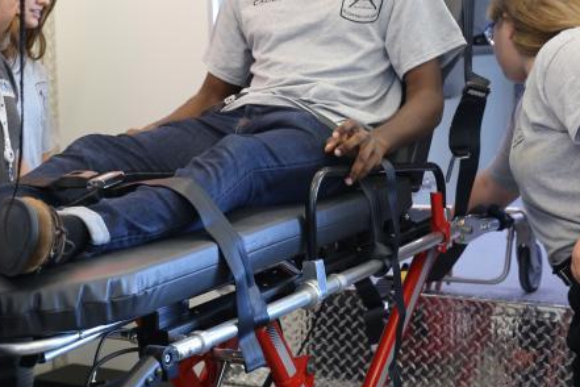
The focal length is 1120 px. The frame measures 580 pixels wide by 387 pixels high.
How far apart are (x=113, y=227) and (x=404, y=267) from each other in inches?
48.0

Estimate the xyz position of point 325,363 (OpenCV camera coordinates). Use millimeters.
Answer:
(109, 526, 3476)

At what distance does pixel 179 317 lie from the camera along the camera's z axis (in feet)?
6.31

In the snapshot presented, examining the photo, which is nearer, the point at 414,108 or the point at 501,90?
the point at 414,108

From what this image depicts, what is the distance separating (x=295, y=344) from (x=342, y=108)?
947mm

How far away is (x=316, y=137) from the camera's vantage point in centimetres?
258

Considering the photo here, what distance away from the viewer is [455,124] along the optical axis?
2809 mm

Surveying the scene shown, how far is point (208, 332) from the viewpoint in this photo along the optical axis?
74.1 inches

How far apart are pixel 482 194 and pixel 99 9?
1.62m

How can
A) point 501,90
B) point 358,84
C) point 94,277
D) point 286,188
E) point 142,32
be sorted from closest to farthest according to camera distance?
point 94,277, point 286,188, point 358,84, point 142,32, point 501,90

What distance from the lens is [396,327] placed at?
2.63 m

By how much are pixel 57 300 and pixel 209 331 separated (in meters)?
0.37

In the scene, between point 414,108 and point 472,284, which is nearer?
point 414,108

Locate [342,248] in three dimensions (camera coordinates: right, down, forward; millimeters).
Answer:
(120, 125, 2577)

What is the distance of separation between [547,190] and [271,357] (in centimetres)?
83

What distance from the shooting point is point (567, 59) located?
2592 millimetres

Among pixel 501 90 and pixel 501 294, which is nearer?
pixel 501 294

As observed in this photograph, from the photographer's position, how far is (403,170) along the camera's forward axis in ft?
8.60

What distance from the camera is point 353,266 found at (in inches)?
97.5

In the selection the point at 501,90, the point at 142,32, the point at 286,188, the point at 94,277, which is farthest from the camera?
the point at 501,90

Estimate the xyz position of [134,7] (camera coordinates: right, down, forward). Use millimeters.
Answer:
(-539, -646, 3843)

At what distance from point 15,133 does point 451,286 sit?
4.45 feet

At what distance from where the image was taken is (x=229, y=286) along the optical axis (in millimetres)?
2134
